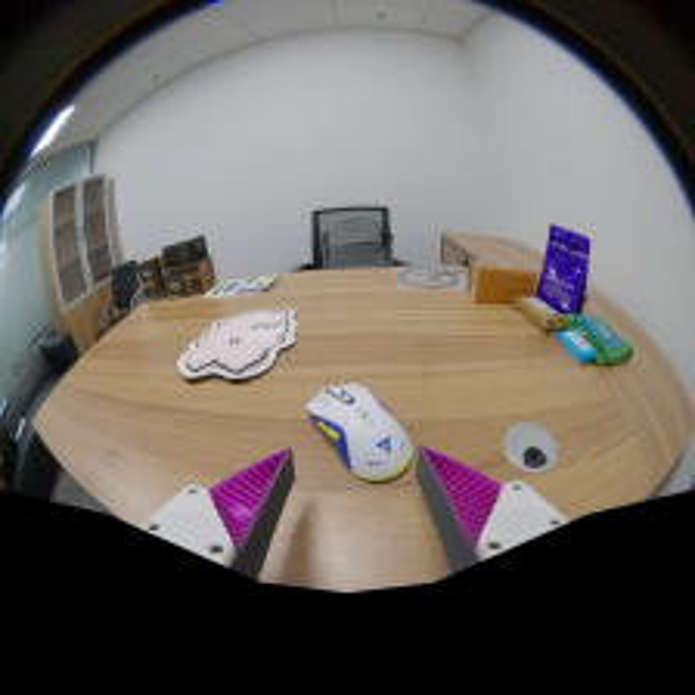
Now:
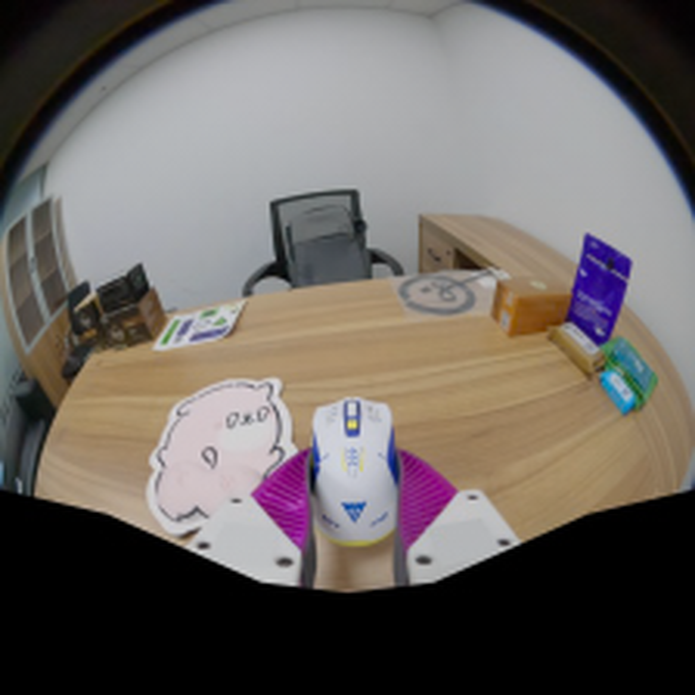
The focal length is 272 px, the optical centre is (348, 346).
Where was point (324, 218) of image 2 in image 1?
[356, 228]
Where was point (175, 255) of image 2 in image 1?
[223, 250]
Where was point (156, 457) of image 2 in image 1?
[194, 343]
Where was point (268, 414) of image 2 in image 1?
[281, 324]
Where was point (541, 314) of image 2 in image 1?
[505, 287]
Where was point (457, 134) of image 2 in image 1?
[482, 162]
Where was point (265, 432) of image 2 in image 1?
[277, 331]
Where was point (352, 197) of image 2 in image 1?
[383, 213]
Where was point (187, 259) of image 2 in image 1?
[234, 254]
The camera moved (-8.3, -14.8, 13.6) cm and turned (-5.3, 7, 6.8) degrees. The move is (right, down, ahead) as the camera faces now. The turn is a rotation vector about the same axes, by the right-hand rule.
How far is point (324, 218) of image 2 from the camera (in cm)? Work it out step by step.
In image 1: (356, 228)
Lens distortion: too large to triangulate
Estimated depth ~ 106.3 cm
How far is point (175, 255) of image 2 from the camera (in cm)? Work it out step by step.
In image 1: (223, 250)
Lens distortion: too large to triangulate
Estimated depth ~ 146.6 cm
